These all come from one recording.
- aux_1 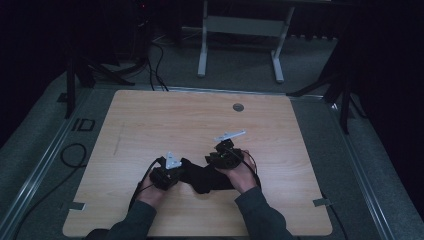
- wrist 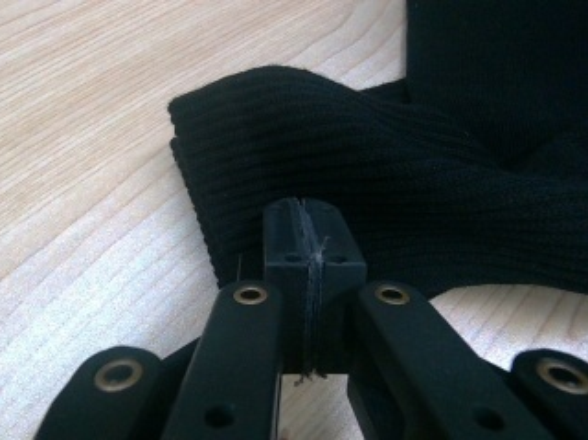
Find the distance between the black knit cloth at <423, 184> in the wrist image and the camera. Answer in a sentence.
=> The distance from the camera to the black knit cloth at <423, 184> in the wrist image is 9.9 cm.
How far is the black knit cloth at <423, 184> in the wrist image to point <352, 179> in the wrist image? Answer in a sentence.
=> The Euclidean distance from the black knit cloth at <423, 184> in the wrist image to point <352, 179> in the wrist image measures 1.7 cm.
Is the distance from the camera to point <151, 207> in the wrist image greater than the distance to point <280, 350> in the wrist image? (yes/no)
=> yes
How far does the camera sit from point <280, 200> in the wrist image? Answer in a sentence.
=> From where the picture was taken, point <280, 200> in the wrist image is about 9.7 cm away.
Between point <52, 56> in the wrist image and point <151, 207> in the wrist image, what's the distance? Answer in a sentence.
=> Point <151, 207> in the wrist image lies at a distance from point <52, 56> in the wrist image of about 8.1 cm.
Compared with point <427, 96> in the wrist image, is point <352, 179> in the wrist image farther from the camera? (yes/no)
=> no
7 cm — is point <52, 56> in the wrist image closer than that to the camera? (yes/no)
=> no
